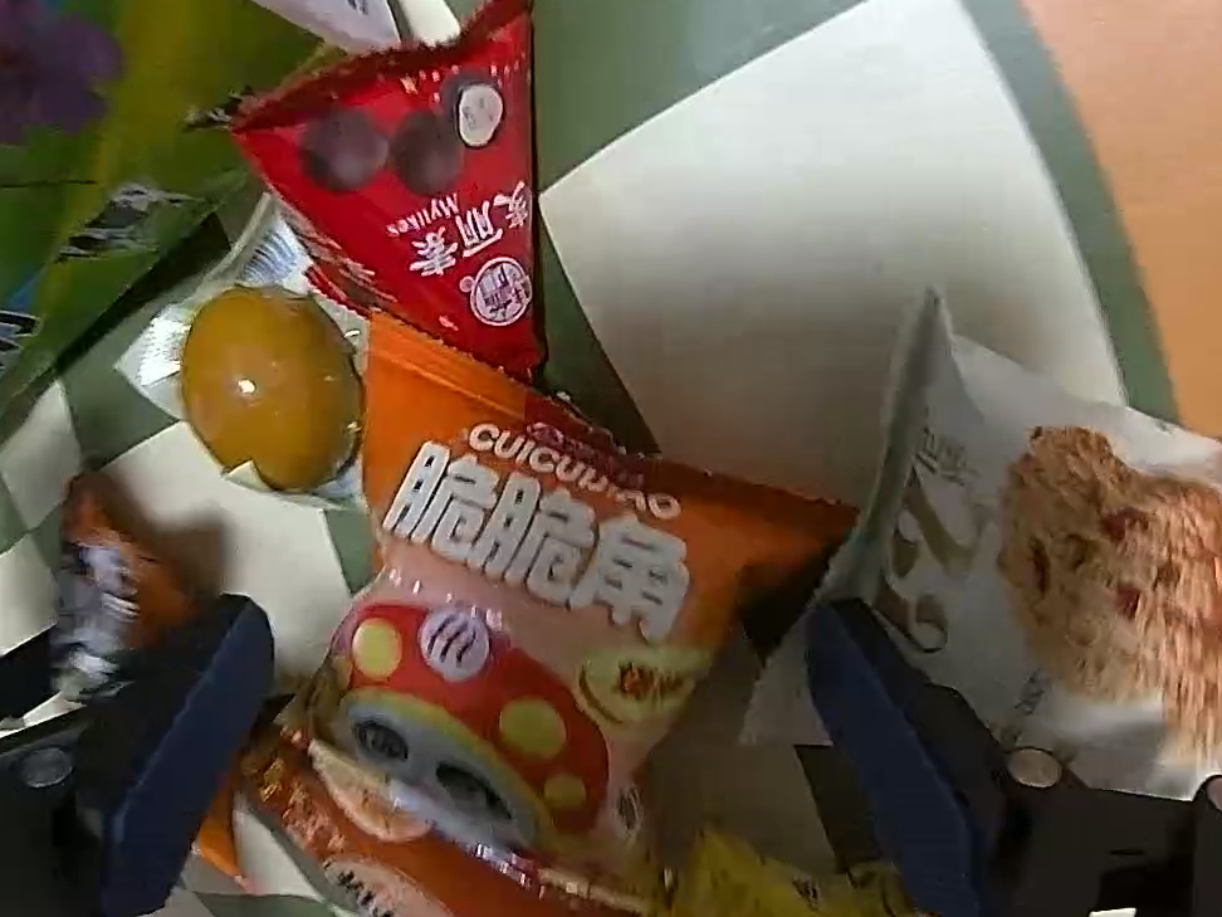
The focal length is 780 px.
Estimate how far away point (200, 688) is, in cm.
8.4
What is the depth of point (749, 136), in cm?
10.3
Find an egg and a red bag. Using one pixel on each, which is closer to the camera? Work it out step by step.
Egg: pixel (273, 391), depth: about 14.4 cm
Red bag: pixel (430, 196), depth: about 11.2 cm
Depths: 11.2 < 14.4
Closer: red bag
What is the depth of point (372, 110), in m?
0.103
